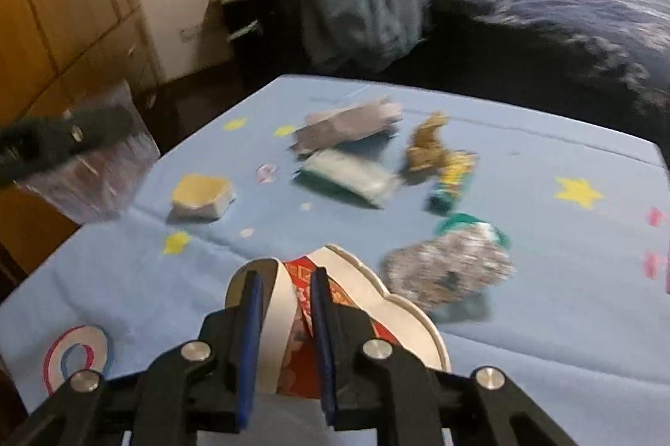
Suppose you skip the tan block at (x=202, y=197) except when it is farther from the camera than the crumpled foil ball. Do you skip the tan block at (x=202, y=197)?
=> No.
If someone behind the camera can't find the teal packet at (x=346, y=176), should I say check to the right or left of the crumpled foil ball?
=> Left.
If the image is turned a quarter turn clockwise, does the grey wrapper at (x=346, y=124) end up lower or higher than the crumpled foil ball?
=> Higher.
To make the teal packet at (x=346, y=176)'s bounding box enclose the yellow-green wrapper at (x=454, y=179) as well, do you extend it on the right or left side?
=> Right.
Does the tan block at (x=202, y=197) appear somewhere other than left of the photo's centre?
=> No.
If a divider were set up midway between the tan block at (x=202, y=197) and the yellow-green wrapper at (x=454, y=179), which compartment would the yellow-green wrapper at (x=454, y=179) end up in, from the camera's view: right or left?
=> Right.
